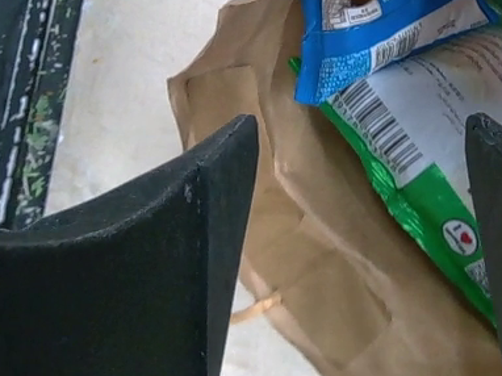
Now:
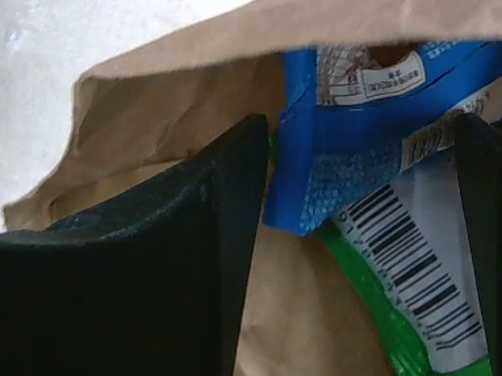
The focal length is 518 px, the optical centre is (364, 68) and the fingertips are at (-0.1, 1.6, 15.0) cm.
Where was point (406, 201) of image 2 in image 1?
[376, 90]
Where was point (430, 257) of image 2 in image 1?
[392, 120]
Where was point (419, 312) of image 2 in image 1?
[387, 152]
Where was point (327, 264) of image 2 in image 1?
[332, 131]
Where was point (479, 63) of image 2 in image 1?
[414, 5]
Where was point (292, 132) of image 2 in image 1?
[309, 47]
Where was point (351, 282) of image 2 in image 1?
[347, 140]
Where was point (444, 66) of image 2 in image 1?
[393, 6]
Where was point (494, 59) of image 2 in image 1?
[424, 3]
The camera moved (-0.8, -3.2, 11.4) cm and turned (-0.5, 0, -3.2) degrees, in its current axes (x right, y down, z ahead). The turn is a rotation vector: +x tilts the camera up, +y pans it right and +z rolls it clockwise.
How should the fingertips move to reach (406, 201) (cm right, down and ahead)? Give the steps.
Same point in image 1: (376, 90)
Lens distortion: small
Corrected for the turn = (376, 90) rotated by (0.5, 0, 3.2) degrees = (375, 86)
Parallax in y = 86 - 201 = -115 px
Pixels from centre = 86 - 68 = 18 px
Depth = (focal length · move down - pixels from centre · move ahead) / parallax = (518 · (-3.2) - 18 · 11.4) / (-115) = (-1657.6 - 205.2) / (-115) = -1862.8 / (-115) = 16.2 cm
Right of the camera = (x - centre x) · depth / focal length = (406 - 364) · 16.2 / 518 = 1.3 cm
Down from the camera = (y - centre y) · depth / focal length = (201 - 68) · 16.2 / 518 = 4.2 cm
Offset = (right, down, depth) - fingertips = (1.3, 4.2, 16.2) - (-0.1, 1.6, 15.0) = (1.4, 2.6, 1.2) cm
Between the fingers? no
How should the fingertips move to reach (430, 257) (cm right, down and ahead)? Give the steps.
Same point in image 1: (392, 120)
Lens distortion: small
Corrected for the turn = (392, 120) rotated by (0.5, 0, 3.2) degrees = (389, 117)
Parallax in y = 117 - 257 = -140 px
Pixels from centre = 117 - 68 = 49 px
Depth = (focal length · move down - pixels from centre · move ahead) / parallax = (518 · (-3.2) - 49 · 11.4) / (-140) = (-1657.6 - 558.6) / (-140) = -2216.2 / (-140) = 15.8 cm
Right of the camera = (x - centre x) · depth / focal length = (430 - 364) · 15.8 / 518 = 2.0 cm
Down from the camera = (y - centre y) · depth / focal length = (257 - 68) · 15.8 / 518 = 5.8 cm
Offset = (right, down, depth) - fingertips = (2.0, 5.8, 15.8) - (-0.1, 1.6, 15.0) = (2.1, 4.2, 0.8) cm
Between the fingers? no
